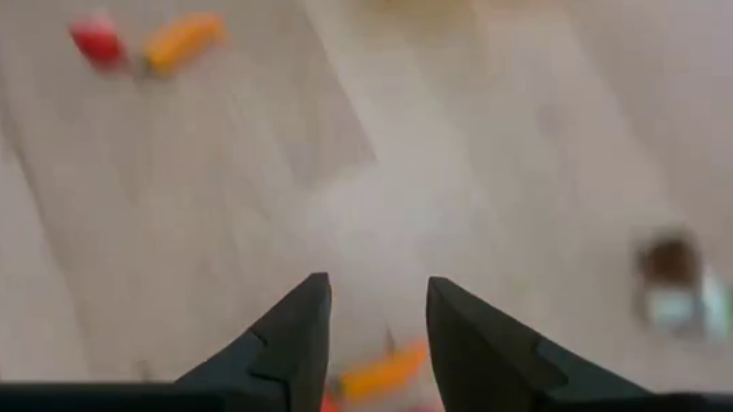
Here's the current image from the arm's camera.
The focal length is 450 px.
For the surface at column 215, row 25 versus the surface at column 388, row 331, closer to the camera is the surface at column 388, row 331.
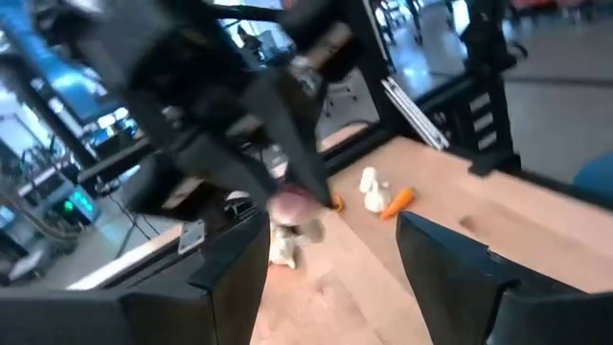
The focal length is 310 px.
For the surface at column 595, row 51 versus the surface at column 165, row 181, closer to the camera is the surface at column 165, row 181.
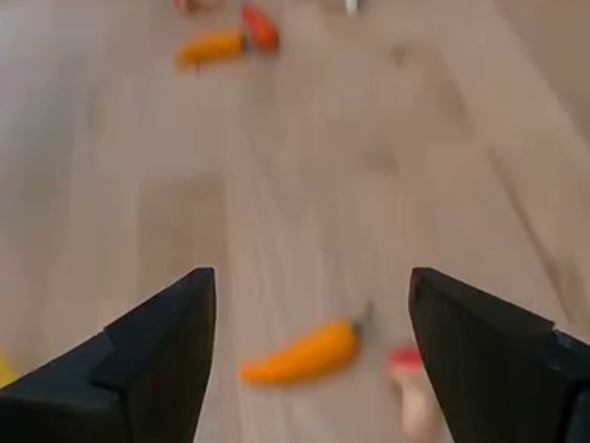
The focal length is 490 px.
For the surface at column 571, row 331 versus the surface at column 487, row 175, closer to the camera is the surface at column 571, row 331.
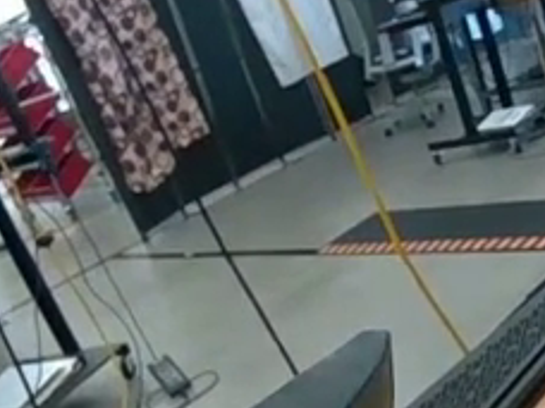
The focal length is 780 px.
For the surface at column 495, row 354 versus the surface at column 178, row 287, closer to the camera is the surface at column 495, row 354.
